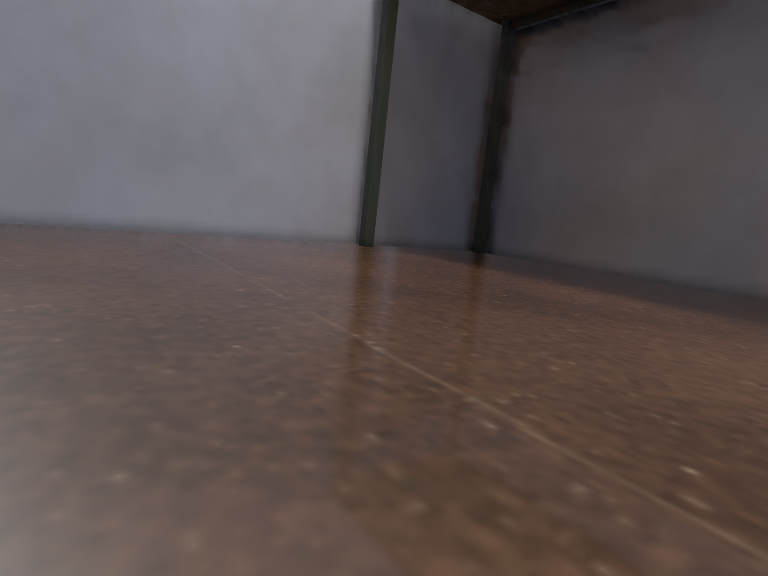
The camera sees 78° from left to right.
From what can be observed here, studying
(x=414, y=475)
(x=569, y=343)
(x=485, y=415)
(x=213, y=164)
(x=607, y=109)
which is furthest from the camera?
(x=607, y=109)

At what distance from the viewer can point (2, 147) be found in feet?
3.170

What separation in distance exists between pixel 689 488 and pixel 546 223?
4.720 feet

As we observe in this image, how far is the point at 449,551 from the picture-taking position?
153mm

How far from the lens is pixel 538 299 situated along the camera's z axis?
28.80 inches

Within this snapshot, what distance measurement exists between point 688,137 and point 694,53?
21.0 cm

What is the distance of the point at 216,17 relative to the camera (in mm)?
1147

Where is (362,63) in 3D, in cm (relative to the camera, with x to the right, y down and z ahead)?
(-6.3, -65.8, 139.2)

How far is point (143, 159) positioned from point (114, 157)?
0.196ft

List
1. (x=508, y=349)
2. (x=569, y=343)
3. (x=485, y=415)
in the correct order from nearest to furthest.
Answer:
(x=485, y=415)
(x=508, y=349)
(x=569, y=343)

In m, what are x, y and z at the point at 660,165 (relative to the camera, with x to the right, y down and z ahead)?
(0.740, -0.328, 1.271)

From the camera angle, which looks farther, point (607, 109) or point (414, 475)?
point (607, 109)

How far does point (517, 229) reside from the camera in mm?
1654

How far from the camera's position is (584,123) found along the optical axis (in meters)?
1.448

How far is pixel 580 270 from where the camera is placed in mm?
1421

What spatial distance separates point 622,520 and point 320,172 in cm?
130.2

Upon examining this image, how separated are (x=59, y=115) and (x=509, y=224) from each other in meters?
1.326

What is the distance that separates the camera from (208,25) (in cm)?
114.0

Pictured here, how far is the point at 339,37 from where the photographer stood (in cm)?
133.6

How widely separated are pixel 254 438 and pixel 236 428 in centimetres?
1.3

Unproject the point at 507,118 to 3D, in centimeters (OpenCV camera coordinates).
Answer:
(43.9, -60.2, 168.8)

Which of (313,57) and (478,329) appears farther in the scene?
(313,57)

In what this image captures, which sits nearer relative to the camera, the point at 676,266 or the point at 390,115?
the point at 676,266
